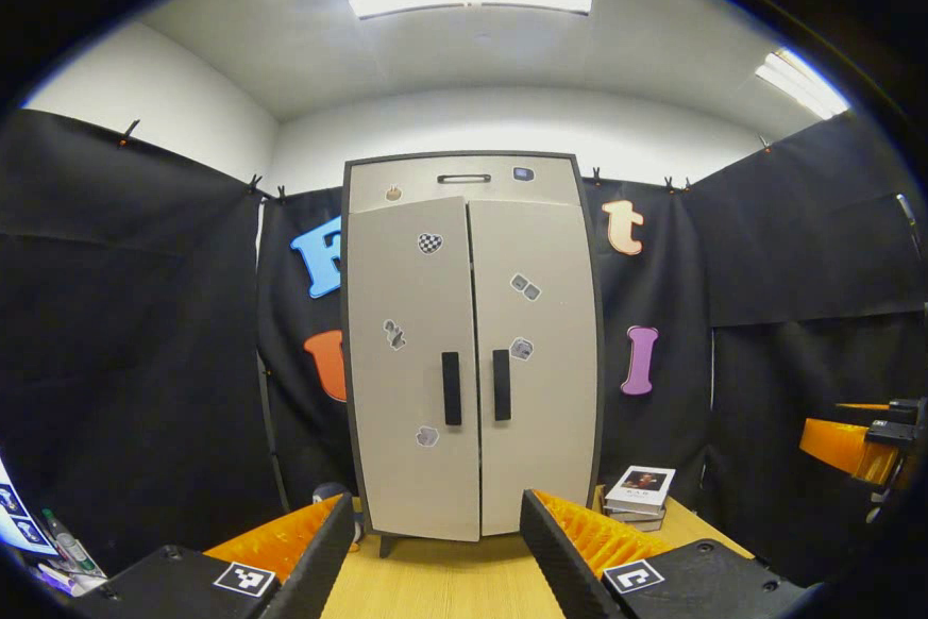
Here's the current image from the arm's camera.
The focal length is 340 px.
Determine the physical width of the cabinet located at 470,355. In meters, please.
Probably around 0.473 m.
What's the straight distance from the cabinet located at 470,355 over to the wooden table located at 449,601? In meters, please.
They're about 0.570 m apart.
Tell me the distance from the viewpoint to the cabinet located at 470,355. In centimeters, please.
That's 54.2 cm.
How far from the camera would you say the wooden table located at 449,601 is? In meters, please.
The depth is 0.508 m.
